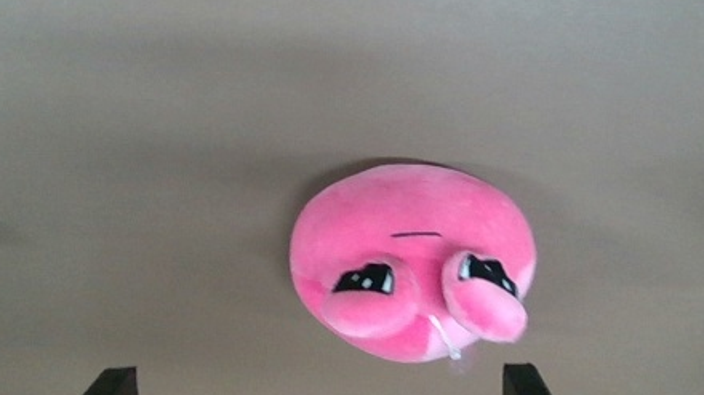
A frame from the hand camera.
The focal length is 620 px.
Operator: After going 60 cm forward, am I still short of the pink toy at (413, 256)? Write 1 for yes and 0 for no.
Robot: 0
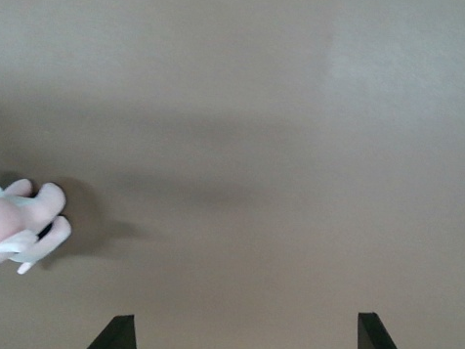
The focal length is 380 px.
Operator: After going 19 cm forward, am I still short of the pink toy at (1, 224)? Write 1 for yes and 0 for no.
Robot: 1
